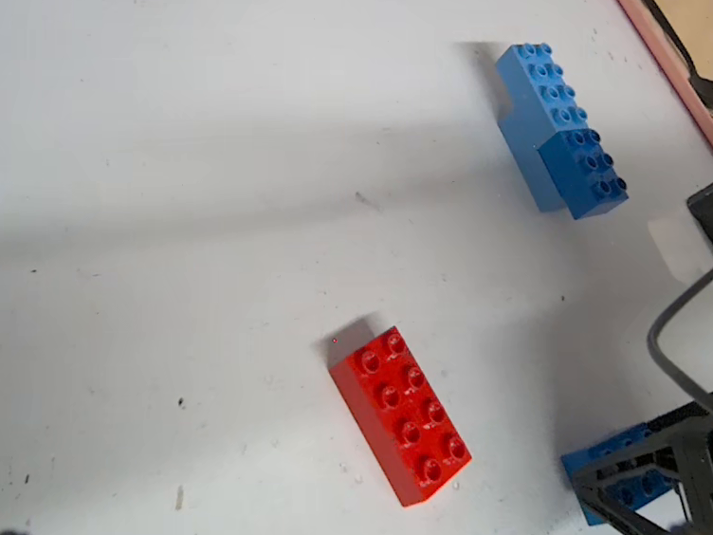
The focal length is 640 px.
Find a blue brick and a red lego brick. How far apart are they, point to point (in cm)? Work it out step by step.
Blue brick: at (575, 158), depth: about 38.4 cm
Red lego brick: at (405, 423), depth: about 27.4 cm
Difference in the image plane: about 15.9 cm
Depth difference = 38.4 - 27.4 = 11.0 cm
Total distance = sqrt(difference in the image plane^2 + depth difference^2) = sqrt(15.9^2 + 11.0^2) = 19.3 cm
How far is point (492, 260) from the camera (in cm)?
36.9
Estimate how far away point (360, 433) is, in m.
0.286
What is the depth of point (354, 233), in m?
0.336
